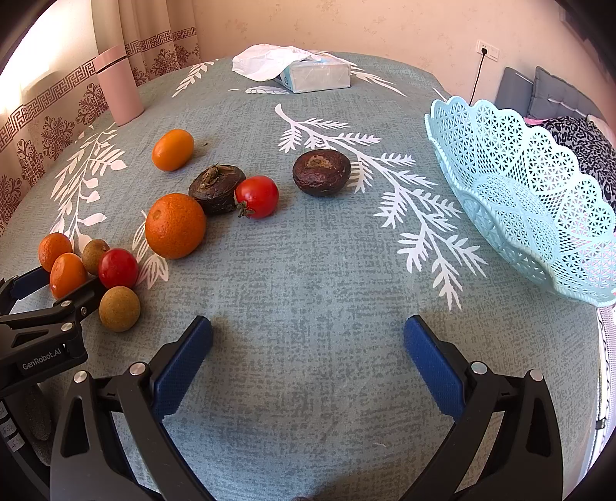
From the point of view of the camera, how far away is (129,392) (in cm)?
4.8

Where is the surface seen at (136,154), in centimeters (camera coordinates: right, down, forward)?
(-20.2, -11.7, 21.3)

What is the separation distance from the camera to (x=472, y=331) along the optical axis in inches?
4.05

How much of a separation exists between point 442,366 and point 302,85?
1.100ft

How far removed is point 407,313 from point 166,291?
0.136m

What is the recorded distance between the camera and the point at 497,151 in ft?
0.552

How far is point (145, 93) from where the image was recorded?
35.4 centimetres

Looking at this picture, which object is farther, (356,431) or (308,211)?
(308,211)

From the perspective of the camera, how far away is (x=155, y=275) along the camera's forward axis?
129 mm

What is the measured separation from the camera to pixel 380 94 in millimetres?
273

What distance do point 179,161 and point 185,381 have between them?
0.594 ft

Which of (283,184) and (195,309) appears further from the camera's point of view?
(283,184)

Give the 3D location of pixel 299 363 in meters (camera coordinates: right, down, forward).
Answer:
(-0.003, 0.051, 0.101)

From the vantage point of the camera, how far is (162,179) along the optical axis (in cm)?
18.3

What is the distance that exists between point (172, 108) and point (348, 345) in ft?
1.288

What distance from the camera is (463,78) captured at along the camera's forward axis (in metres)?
0.833

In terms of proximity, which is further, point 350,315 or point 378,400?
point 350,315
